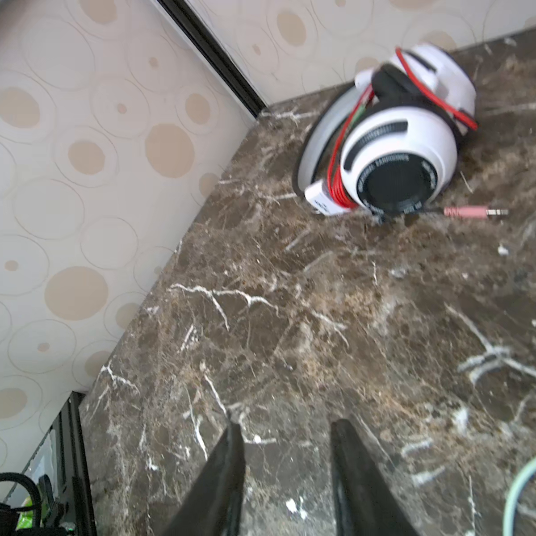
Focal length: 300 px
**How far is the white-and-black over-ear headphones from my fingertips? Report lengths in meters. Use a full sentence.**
From the end effector fingertips to the white-and-black over-ear headphones it is 0.218 m.

